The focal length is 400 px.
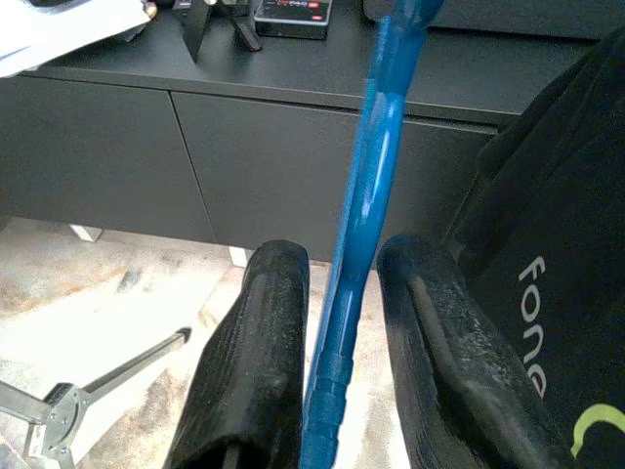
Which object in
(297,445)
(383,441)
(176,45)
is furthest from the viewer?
(383,441)

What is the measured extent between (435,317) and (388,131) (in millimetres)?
46

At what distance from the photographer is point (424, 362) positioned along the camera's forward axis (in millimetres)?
63

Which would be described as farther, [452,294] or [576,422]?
[576,422]

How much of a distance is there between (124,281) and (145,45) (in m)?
0.619

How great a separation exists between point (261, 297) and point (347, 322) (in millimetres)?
35

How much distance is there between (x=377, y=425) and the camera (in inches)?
30.06

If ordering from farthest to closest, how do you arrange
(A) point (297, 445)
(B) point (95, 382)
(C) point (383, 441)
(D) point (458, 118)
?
(C) point (383, 441), (B) point (95, 382), (D) point (458, 118), (A) point (297, 445)

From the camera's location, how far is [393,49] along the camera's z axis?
0.272 feet

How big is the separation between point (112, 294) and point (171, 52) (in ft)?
2.105

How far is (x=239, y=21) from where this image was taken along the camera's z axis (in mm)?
495

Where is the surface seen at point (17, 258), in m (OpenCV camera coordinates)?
(-0.731, 0.058, 0.969)

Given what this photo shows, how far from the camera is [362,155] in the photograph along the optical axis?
3.75 inches

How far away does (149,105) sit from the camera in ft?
1.572

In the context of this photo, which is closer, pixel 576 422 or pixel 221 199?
pixel 576 422

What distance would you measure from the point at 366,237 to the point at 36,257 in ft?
3.674

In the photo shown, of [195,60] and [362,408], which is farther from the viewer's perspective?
[362,408]

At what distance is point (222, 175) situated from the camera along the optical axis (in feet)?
1.883

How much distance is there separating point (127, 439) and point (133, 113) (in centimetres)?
60.8

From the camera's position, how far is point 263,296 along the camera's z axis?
7.2cm

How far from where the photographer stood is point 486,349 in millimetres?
60

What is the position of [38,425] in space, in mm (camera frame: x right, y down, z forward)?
(-303, 209, 434)

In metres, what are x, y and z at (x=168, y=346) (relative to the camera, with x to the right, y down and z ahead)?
(-0.284, 0.215, 0.766)
